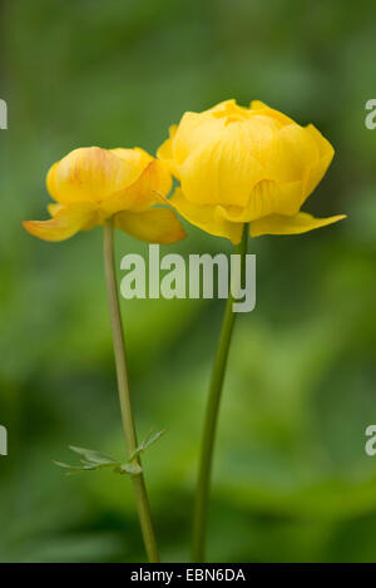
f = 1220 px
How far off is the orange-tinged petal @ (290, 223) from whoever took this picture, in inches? Along the camera's viewing axis, the orange-tinged petal @ (290, 223) is 11.8 in out.
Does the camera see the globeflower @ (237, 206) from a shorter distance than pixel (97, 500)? yes
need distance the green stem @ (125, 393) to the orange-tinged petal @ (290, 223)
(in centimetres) A string stretched from the green stem @ (125, 393) to the orange-tinged petal @ (290, 223) would measure 5.8 cm.
